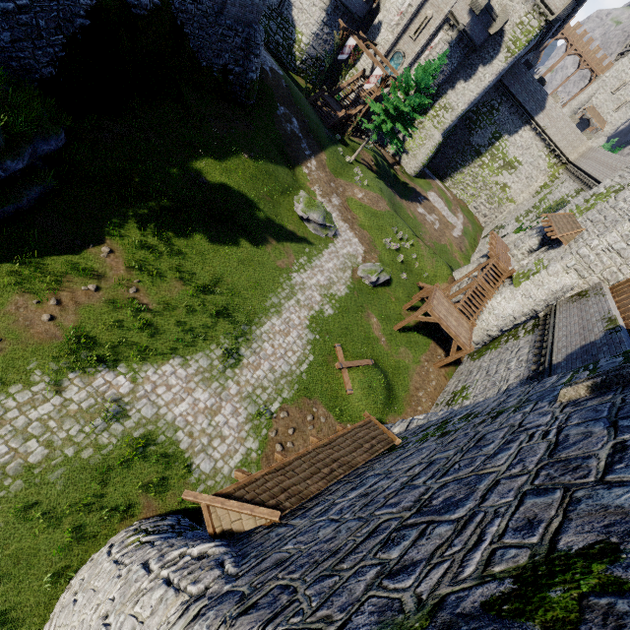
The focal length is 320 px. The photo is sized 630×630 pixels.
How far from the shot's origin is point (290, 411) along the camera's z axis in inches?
557

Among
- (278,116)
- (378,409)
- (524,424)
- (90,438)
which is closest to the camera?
(524,424)

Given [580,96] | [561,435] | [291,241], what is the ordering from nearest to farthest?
1. [561,435]
2. [291,241]
3. [580,96]

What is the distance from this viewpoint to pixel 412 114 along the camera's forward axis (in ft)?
95.7

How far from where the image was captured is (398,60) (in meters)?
37.2

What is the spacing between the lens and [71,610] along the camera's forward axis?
6.58 meters

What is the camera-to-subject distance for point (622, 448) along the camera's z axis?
2.94m

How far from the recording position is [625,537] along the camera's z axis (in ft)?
6.11

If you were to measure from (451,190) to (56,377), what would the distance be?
55.1 meters

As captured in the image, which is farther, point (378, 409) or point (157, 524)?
point (378, 409)

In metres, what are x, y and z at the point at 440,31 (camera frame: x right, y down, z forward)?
(13.63, -30.85, 34.22)

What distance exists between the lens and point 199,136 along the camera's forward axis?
60.2 ft

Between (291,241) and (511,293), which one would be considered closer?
(291,241)

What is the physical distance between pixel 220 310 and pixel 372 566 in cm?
1308

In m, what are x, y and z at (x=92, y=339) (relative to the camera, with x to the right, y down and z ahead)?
(-7.75, 0.84, 10.95)

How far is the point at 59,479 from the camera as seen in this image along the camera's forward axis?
8711 mm

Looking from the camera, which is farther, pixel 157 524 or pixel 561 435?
pixel 157 524

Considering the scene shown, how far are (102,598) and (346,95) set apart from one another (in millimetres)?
42485

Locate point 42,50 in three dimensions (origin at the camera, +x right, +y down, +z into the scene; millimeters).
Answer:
(-10558, -10252, 12219)

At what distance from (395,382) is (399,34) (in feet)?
129

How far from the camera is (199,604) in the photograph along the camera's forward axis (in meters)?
3.77

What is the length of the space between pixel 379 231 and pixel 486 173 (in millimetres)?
31659

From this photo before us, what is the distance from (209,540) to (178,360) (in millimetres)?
7634
